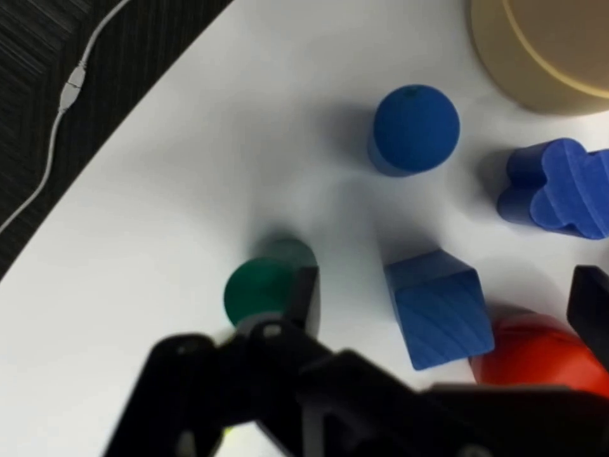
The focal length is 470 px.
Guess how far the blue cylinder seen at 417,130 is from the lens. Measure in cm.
15.5
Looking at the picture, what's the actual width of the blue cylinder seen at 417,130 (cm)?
2.9
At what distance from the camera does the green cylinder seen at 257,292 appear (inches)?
6.4
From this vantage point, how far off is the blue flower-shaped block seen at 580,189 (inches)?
7.0
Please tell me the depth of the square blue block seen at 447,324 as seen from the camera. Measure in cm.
16.3
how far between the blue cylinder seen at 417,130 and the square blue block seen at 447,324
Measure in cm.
6.7
